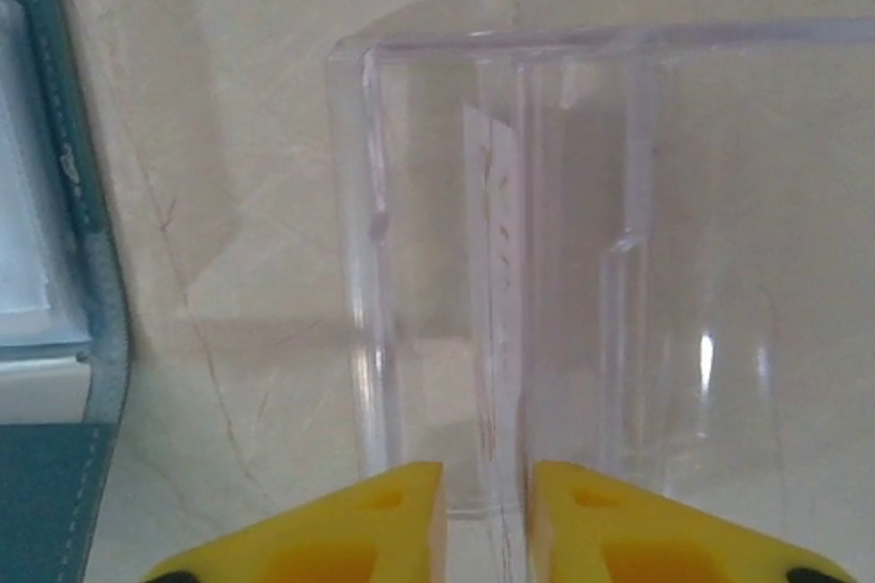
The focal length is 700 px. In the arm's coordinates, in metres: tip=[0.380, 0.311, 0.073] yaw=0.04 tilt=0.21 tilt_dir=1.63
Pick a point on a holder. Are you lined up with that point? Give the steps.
Holder: at (66, 161)
Where the gripper would land: (487, 337)
Gap right in the picture ≈ -0.086 m
Gap up in the picture ≈ 0.038 m
Picture right, in the arm's axes = (cos(yaw), sin(yaw)) = (cos(0.04), sin(0.04)) = (0.999, 0.040)
Picture up, in the arm's axes = (-sin(yaw), cos(yaw)) = (-0.040, 0.999)
Move = gap right × picture right + gap up × picture up = -0.086 × (0.999, 0.040) + 0.038 × (-0.040, 0.999) = (-0.087, 0.035) m
Goal = tip + move = (0.380, 0.311) + (-0.087, 0.035) = (0.293, 0.346) m
Distance to move = √((-0.087)² + 0.035²) = 0.094 m
Lined up (within 0.02 m)? 0.094 ≥ 0.02, so no
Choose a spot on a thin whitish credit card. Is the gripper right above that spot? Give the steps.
Thin whitish credit card: at (489, 189)
Where the gripper would land: (487, 337)
Gap right in the picture ≈ 0.000 m
Gap up in the picture ≈ 0.032 m
Picture right, in the arm's axes = (cos(yaw), sin(yaw)) = (cos(0.04), sin(0.04)) = (0.999, 0.040)
Picture up, in the arm's axes = (-sin(yaw), cos(yaw)) = (-0.040, 0.999)
Move = gap right × picture right + gap up × picture up = 0.000 × (0.999, 0.040) + 0.032 × (-0.040, 0.999) = (-0.001, 0.032) m
Goal = tip + move = (0.380, 0.311) + (-0.001, 0.032) = (0.379, 0.343) m
Distance to move = √((-0.001)² + 0.032²) = 0.032 m
Lined up (within 0.02 m)? 0.032 ≥ 0.02, so no
